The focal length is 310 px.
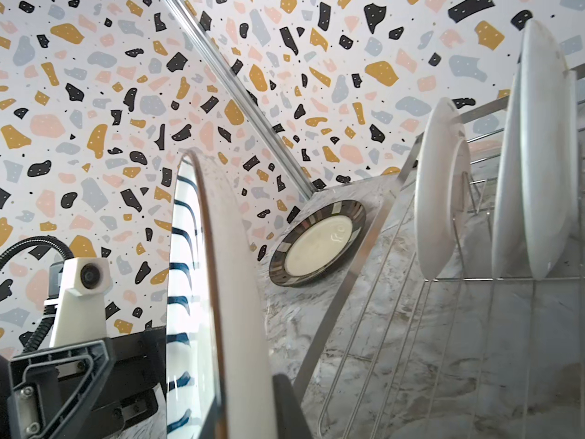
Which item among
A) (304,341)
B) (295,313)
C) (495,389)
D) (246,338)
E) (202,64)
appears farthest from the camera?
(202,64)

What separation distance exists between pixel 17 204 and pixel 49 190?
6.3 centimetres

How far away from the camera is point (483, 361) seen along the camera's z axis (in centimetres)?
30.7

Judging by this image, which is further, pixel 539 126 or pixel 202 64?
pixel 202 64

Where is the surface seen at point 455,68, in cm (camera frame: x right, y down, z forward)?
(25.5, -22.6, 52.8)

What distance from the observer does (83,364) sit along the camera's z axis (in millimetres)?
185

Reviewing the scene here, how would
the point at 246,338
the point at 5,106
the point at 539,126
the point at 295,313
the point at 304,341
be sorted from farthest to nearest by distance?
the point at 5,106 > the point at 295,313 > the point at 304,341 > the point at 539,126 > the point at 246,338

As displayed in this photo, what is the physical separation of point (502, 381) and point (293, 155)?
2.328ft

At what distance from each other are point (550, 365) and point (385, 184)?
0.432 m

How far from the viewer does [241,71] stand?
0.801 m

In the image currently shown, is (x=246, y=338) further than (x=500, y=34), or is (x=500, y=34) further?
(x=500, y=34)

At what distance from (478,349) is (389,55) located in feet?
1.517

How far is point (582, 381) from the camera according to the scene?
0.256 m

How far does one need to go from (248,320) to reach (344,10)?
0.621 m

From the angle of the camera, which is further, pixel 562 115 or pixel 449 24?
pixel 449 24

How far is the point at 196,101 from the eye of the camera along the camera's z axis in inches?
31.20

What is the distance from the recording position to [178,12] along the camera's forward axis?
0.755m

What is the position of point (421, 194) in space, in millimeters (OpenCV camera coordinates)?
(110, -21, 287)

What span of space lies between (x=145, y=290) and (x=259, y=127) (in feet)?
1.653

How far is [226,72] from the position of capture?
0.815 metres

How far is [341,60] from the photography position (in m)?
0.627

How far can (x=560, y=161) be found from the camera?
0.229 metres

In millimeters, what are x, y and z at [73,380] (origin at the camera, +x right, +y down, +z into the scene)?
(-143, 98, 186)
